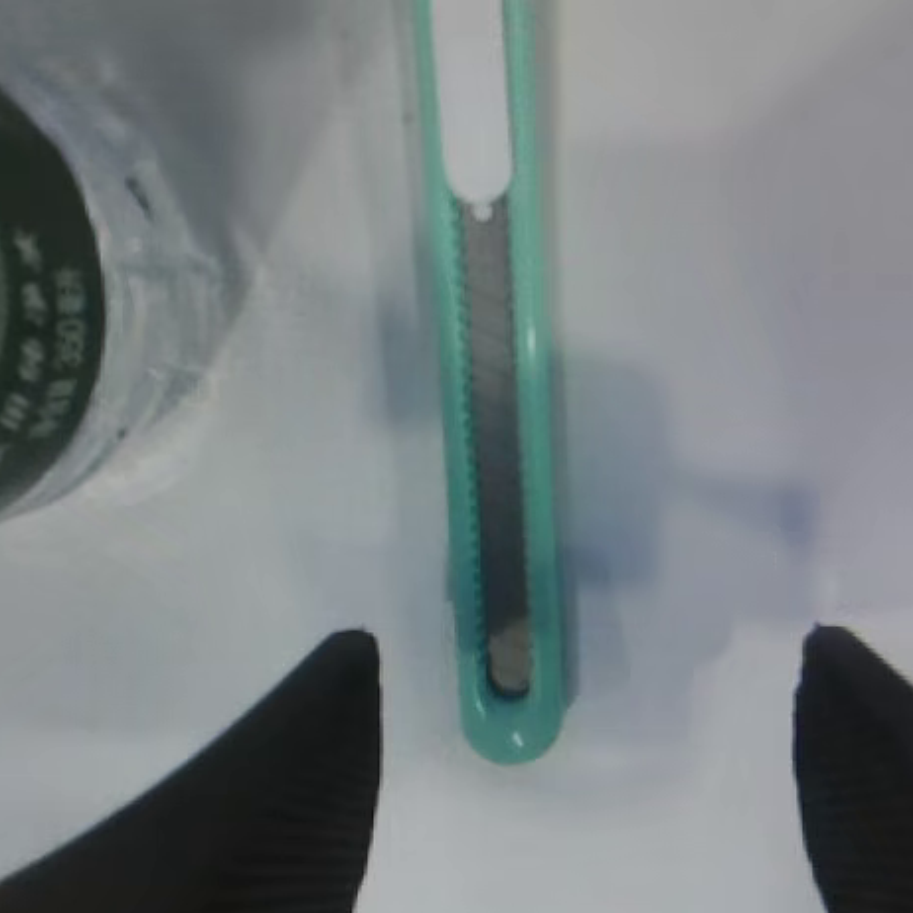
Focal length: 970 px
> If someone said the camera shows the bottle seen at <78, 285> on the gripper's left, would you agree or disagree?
Agree.
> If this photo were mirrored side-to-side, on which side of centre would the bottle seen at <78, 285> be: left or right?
Right.
